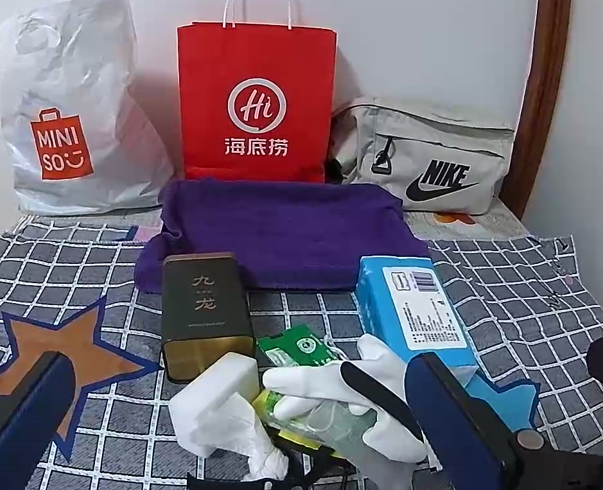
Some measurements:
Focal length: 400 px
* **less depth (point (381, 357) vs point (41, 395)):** point (41, 395)
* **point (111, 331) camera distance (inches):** 14.3
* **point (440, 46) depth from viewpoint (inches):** 26.0
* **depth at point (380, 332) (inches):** 14.4
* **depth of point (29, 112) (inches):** 16.4
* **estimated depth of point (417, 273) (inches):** 16.7
